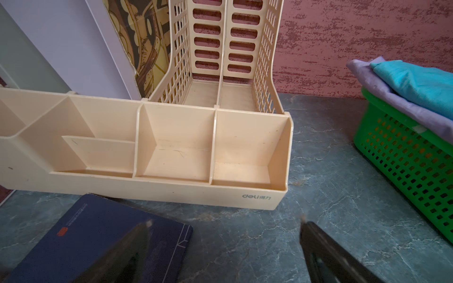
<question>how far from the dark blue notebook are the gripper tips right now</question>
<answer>about 0.139 m</answer>
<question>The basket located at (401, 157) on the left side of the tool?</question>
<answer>nope</answer>
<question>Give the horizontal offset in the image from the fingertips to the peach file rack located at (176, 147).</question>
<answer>left by 0.064 m</answer>
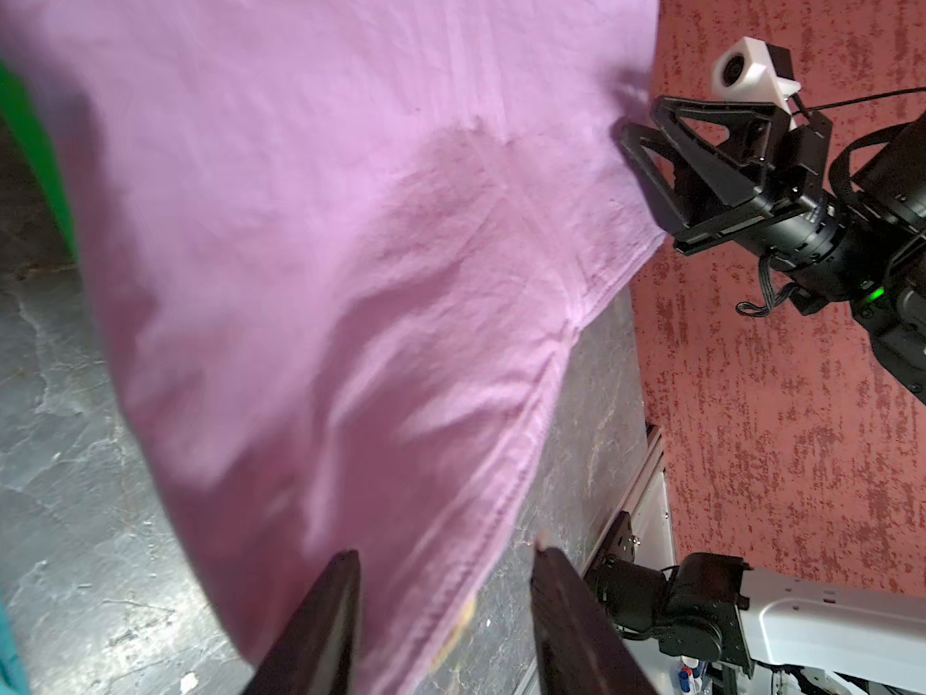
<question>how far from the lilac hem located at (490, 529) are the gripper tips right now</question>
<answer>about 0.018 m</answer>
